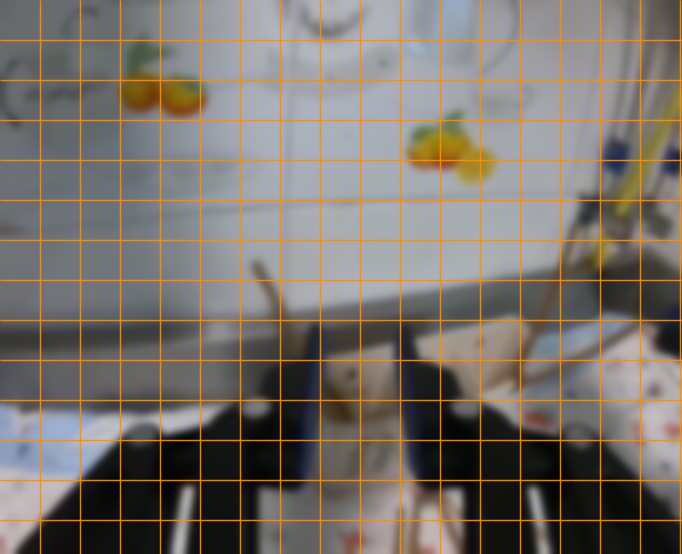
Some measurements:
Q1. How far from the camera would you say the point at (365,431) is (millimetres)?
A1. 239 millimeters.

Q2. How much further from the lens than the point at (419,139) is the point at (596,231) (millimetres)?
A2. 155 millimeters.

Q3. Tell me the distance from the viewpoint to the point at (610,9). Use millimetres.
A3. 255 millimeters.

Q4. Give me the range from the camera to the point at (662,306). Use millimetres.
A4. 492 millimeters.

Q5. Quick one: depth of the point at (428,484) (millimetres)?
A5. 69 millimeters.

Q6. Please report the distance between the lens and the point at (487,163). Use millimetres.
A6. 330 millimeters.

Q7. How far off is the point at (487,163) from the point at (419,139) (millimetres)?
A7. 83 millimeters.

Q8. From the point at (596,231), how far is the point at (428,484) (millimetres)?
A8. 529 millimeters.

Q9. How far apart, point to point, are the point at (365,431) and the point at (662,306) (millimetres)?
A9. 615 millimeters.

